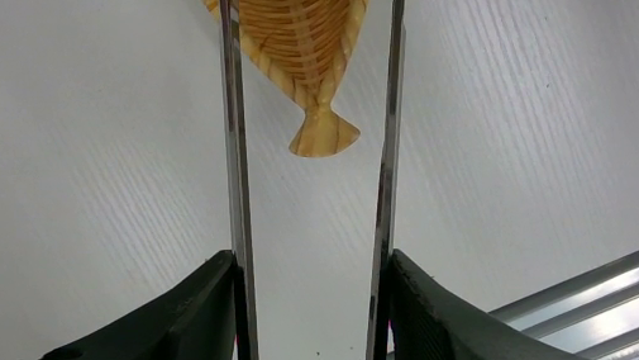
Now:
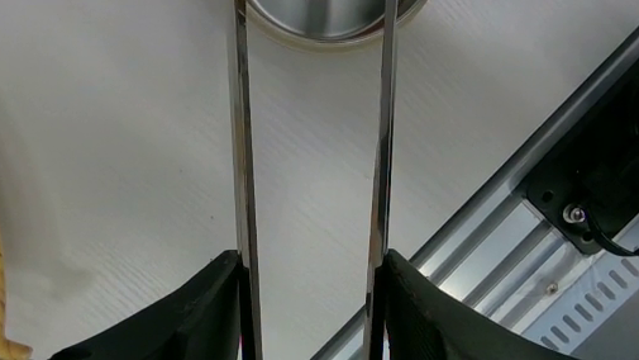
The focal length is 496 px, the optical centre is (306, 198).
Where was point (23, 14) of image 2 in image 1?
out of view
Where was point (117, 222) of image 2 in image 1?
[453, 46]
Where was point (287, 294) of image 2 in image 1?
[579, 204]
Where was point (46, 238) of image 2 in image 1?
[368, 31]
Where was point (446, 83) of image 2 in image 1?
out of view
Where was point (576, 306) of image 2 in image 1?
out of view
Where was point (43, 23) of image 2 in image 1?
out of view
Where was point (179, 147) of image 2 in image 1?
out of view
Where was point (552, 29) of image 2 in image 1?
out of view
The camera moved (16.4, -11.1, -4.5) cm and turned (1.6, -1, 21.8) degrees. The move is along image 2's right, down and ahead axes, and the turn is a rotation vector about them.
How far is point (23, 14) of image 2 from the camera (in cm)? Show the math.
Same point in image 1: out of view, so can't triangulate
Depth ≈ 27.2 cm
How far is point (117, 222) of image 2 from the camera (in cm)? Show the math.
Same point in image 1: (453, 46)
Lens distortion: small
With the camera's turn undone = (453, 46) rotated by (-1.6, 1, -21.8) degrees = (397, 15)
Parallax in x = 397 − 117 = 280 px
Pixels from centre = 397 − 306 = 91 px
Depth = (focal length × move right − pixels from centre × move ahead) / parallax = (496 × 16.4 − 91 × (-4.5)) / 280 = (8134.4 − (-409.5)) / 280 = 8543.9 / 280 = 30.5 cm
